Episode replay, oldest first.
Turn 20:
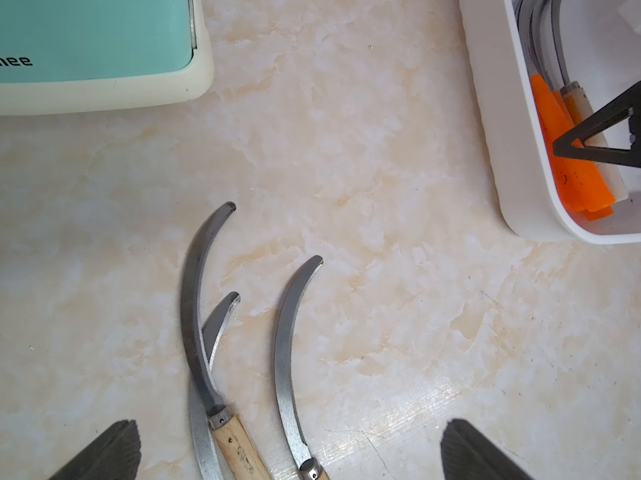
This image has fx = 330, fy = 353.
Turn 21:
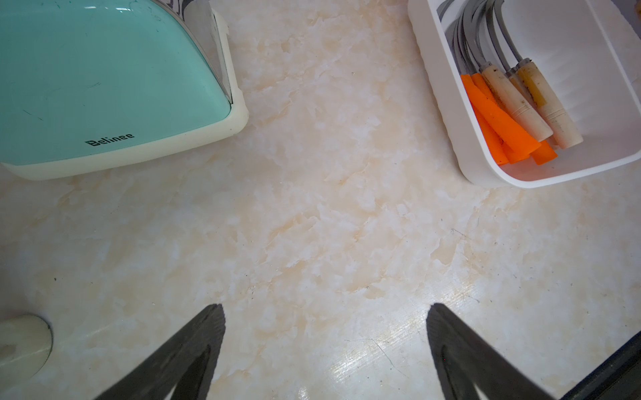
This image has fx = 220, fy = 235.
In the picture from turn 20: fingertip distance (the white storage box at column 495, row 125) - 36.4 cm
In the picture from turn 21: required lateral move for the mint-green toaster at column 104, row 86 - left
